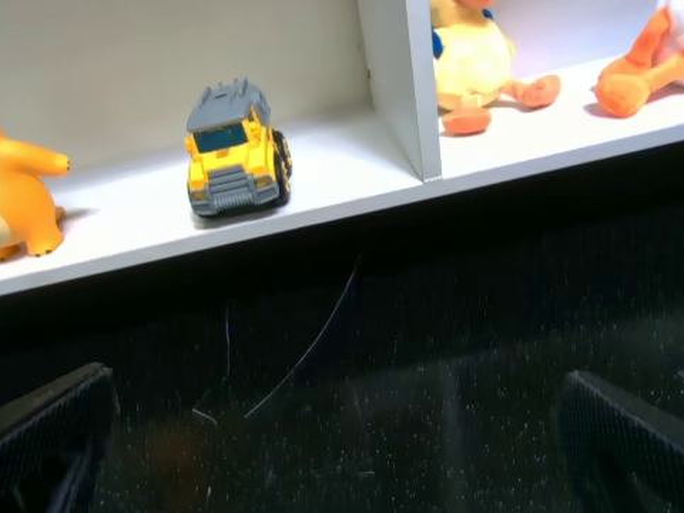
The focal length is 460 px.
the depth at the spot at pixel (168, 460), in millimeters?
265 millimeters
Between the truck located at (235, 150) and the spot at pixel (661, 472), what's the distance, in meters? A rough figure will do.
0.26 meters
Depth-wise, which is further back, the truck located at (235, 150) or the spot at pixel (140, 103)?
the spot at pixel (140, 103)
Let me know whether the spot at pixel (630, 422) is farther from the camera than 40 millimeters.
yes
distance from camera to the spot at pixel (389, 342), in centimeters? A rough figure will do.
32 centimeters
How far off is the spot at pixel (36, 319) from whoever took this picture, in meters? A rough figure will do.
0.42 meters
